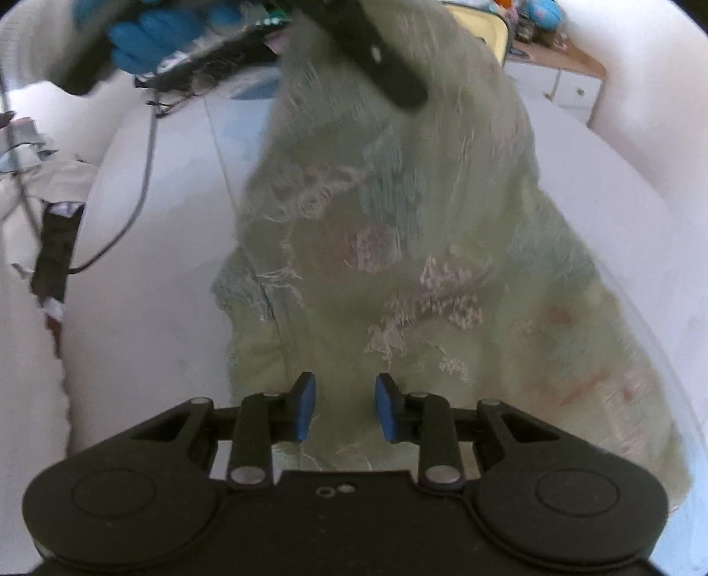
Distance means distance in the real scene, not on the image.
1. The point at 172,509 is how far from the point at 490,44?
~655 mm
2. The point at 103,301 is how far from the point at 530,56?
~976 mm
3. The point at 225,121 is how far from the point at 232,60?
~202 mm
4. Ranking the point at 530,56 and the point at 105,133 by distance from the camera, which comes out farther?
The point at 530,56
5. Tell which is farther away: the point at 103,301 or the point at 172,509.
The point at 103,301
6. How far away does the point at 232,60 sit from the point where this was shot?
~442 mm
7. Tell me how far into the scene the point at 490,44 sits, measured from the camera.
~392 mm
